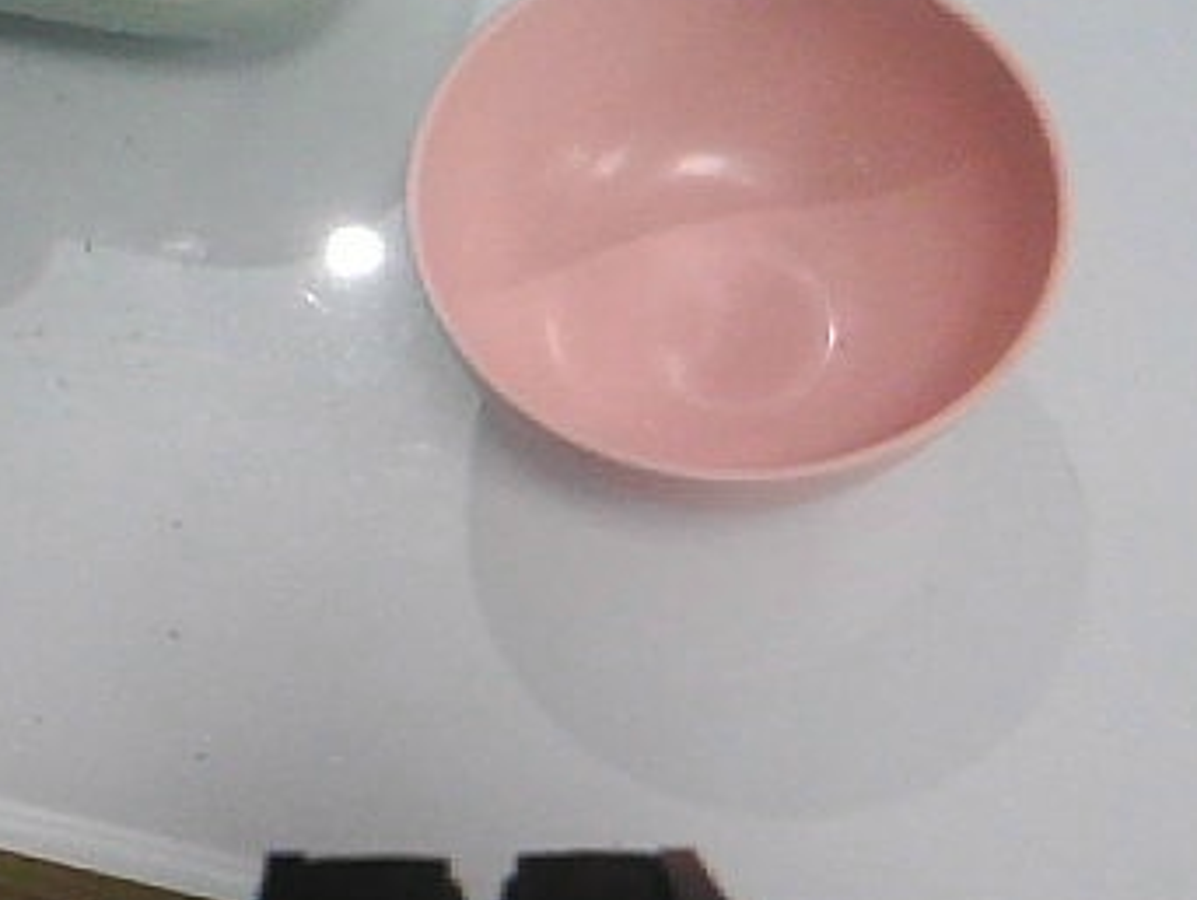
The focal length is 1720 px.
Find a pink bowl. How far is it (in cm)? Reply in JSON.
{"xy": [736, 190], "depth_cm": 41.2}
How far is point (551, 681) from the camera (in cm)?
37.7
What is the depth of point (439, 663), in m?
0.38
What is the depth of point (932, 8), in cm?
39.0
